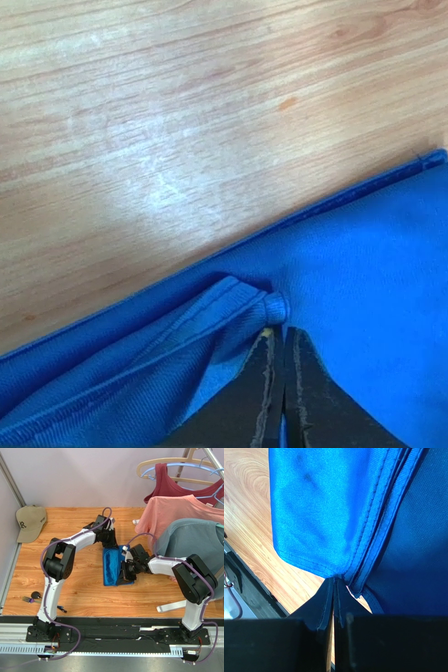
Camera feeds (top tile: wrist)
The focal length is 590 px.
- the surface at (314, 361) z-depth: 117 mm
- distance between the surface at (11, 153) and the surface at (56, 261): 24 mm
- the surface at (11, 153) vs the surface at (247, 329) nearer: the surface at (11, 153)
